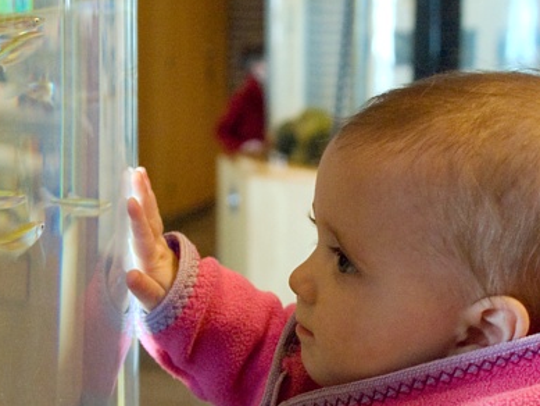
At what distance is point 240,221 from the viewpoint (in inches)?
126

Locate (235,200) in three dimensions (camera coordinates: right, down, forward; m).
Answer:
(-0.09, -0.01, 3.23)

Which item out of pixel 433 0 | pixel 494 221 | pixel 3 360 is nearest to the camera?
pixel 494 221

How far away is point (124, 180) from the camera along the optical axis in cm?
92

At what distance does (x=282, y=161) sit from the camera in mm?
3183

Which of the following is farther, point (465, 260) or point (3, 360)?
point (3, 360)

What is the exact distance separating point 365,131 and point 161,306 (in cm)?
22

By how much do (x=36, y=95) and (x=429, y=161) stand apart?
0.97 ft

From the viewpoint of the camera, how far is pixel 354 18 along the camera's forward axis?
2.98m

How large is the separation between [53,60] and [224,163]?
255 cm

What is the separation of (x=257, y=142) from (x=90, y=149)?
8.54 feet

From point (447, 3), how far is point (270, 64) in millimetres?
562

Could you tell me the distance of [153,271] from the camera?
2.90ft

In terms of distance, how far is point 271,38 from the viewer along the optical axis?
325cm

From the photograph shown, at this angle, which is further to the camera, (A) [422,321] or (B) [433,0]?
(B) [433,0]

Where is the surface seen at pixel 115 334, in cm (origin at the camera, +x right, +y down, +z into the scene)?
(-12, 10, 92)

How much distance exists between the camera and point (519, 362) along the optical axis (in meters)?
0.70

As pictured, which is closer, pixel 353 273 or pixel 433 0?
pixel 353 273

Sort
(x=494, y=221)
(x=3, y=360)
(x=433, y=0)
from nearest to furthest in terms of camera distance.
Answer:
(x=494, y=221), (x=3, y=360), (x=433, y=0)

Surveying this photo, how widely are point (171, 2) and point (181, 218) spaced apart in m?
1.01

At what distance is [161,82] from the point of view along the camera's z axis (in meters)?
5.42

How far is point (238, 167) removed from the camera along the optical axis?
10.7 feet

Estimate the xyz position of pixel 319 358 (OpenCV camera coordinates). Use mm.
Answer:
(33, 101, 766)
